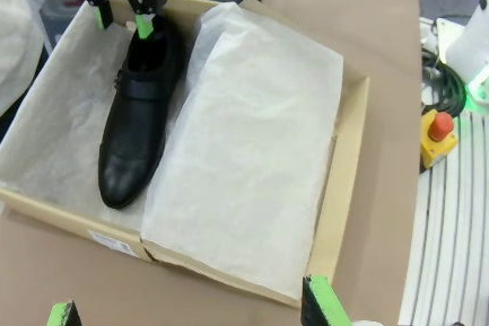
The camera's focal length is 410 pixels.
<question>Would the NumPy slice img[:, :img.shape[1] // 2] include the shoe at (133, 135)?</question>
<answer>yes</answer>
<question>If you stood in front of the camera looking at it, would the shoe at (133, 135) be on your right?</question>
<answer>yes</answer>
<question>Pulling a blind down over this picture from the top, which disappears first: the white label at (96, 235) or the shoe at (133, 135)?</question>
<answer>the shoe</answer>
